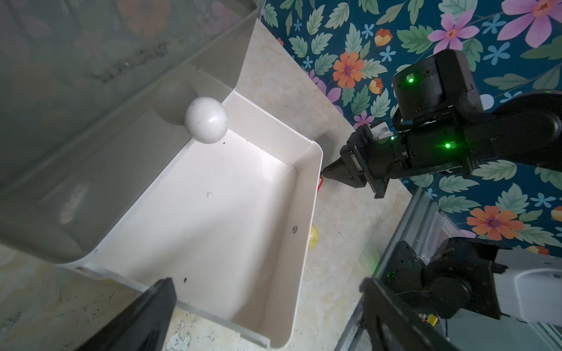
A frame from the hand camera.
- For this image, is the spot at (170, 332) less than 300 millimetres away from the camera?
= Yes.
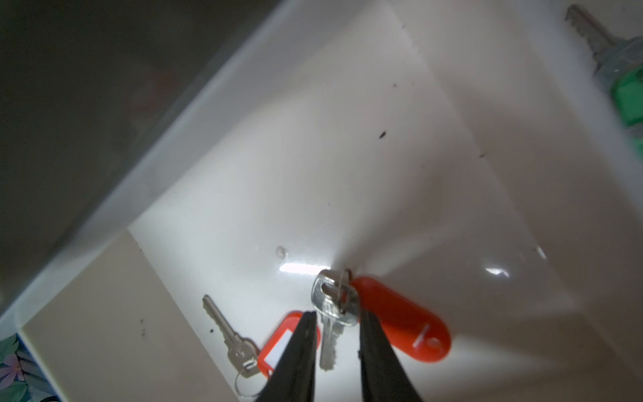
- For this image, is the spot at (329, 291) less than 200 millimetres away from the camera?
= Yes.
